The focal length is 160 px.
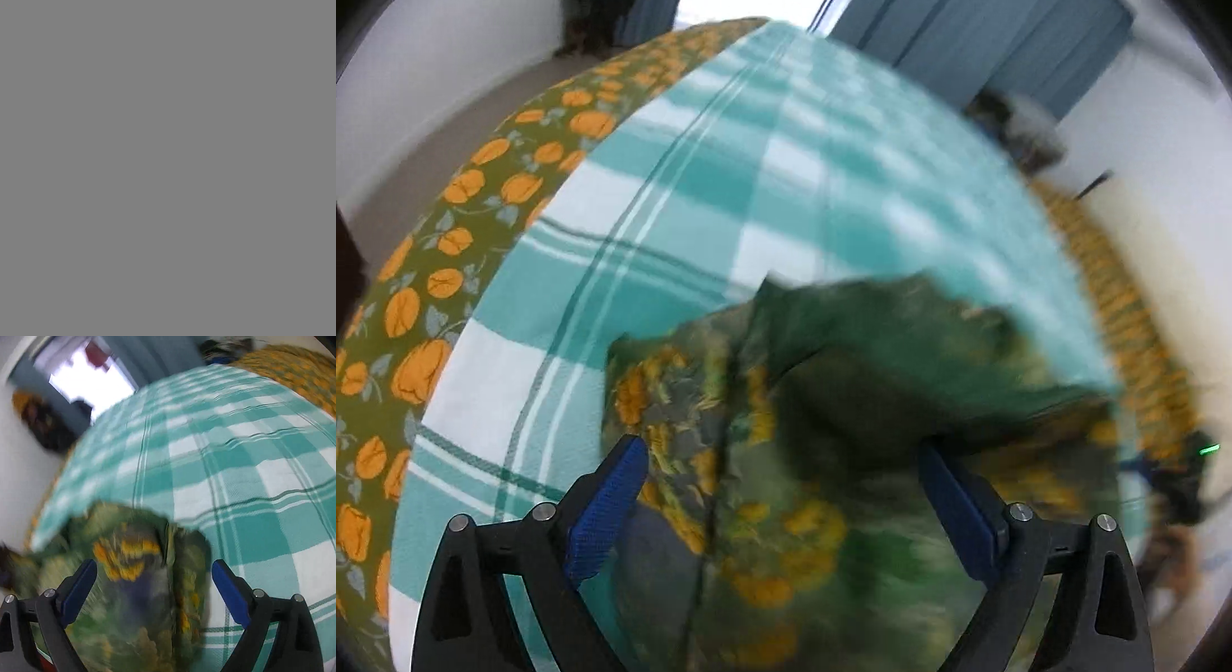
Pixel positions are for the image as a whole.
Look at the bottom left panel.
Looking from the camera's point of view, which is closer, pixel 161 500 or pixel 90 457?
pixel 161 500

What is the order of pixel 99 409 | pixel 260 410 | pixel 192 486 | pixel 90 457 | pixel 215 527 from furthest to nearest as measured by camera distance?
pixel 99 409 > pixel 90 457 > pixel 260 410 > pixel 192 486 > pixel 215 527

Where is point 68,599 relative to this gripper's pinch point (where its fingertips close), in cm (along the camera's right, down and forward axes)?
(-3.8, 0.1, -6.9)

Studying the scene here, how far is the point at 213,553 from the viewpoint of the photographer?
0.582 ft

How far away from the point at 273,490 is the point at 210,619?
0.598 feet

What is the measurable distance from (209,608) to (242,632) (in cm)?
4.7

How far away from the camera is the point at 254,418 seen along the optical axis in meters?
0.31

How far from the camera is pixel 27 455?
1.56 m

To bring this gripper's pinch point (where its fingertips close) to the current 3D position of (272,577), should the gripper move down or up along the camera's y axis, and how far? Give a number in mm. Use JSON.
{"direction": "down", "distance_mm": 29}

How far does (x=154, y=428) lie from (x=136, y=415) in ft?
0.95

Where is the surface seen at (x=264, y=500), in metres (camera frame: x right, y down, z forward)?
(0.132, -0.007, 0.188)

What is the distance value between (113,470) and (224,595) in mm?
413

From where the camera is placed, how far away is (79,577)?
74 millimetres

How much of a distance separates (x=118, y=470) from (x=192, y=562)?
334 millimetres

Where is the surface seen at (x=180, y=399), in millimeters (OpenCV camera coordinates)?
(62, -450, 576)

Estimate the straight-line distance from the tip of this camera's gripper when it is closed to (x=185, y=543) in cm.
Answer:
4.4

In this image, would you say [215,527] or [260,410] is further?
[260,410]

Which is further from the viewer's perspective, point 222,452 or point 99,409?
point 99,409

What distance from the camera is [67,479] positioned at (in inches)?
22.63

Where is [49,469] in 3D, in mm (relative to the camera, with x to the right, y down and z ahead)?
(-1854, -592, 1967)

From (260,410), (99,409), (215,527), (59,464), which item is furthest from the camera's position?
(99,409)

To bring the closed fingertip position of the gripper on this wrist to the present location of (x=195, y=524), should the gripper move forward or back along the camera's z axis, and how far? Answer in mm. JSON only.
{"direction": "forward", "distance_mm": 88}

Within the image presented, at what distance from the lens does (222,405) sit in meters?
0.41

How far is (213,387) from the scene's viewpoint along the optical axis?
54.9 cm

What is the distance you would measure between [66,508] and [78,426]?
2.35m

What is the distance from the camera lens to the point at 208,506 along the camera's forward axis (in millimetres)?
224

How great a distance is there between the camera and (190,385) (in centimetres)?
68.0
